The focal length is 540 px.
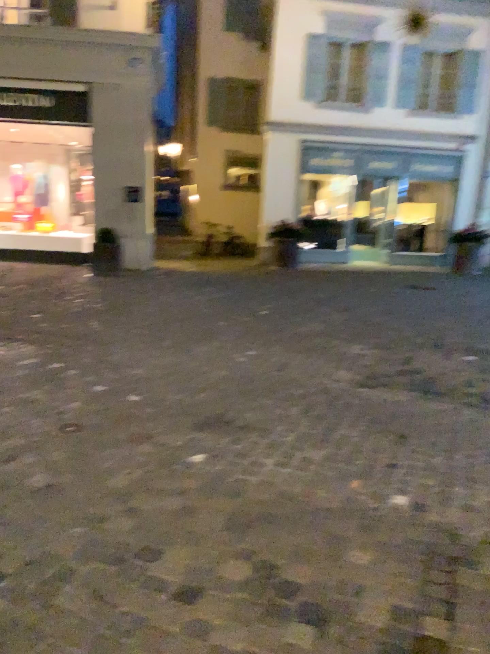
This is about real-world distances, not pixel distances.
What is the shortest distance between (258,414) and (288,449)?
53 centimetres

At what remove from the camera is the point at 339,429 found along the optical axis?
3312 mm

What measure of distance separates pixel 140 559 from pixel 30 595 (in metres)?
0.39

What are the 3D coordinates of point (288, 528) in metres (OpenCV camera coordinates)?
(0.18, 0.87, 2.25)

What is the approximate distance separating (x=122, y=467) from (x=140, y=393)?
1061mm

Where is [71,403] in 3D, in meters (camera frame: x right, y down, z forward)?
(-1.11, 0.54, 3.48)

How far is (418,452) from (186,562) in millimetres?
1573

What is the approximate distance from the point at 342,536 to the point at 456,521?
541 millimetres

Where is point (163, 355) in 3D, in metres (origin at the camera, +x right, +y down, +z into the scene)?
(-0.69, 0.30, 4.64)

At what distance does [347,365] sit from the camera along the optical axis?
467 centimetres

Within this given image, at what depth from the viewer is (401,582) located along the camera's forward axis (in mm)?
1967

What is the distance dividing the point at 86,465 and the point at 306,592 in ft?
4.27

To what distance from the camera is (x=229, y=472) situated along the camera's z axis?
269 centimetres

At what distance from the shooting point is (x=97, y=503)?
7.79 ft

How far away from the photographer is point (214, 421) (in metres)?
3.31

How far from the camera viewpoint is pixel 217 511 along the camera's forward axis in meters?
2.36

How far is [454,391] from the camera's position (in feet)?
13.7

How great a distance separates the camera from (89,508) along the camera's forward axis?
234 centimetres
